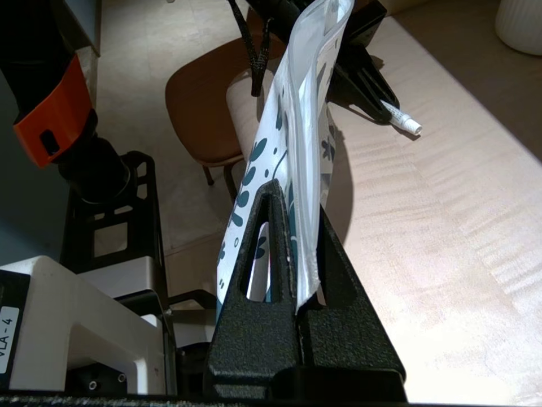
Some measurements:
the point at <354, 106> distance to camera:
14.5 in
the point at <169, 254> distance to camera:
50.4 in
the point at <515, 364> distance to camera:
8.5 in
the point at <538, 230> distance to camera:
10.3 in
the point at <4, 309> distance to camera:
9.0 in
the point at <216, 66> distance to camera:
38.8 in
